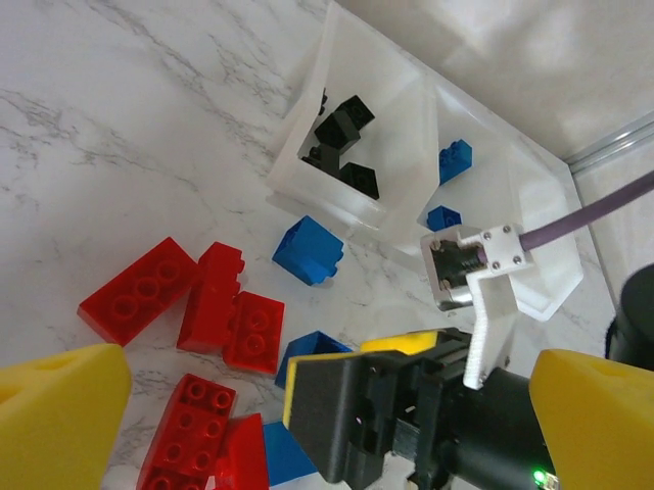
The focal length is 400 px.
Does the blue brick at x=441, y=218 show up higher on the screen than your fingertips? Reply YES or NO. YES
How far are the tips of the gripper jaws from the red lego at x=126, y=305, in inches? 7 inches
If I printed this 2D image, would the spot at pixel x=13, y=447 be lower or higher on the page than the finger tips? lower
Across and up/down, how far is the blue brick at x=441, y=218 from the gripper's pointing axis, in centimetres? 11 centimetres right, then 11 centimetres down
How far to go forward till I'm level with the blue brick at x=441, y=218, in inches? 12 inches
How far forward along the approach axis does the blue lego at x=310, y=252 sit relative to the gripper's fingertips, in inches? 7 inches
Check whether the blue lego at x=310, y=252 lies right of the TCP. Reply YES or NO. NO
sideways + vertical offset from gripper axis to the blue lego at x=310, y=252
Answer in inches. 1 inch left, then 3 inches down
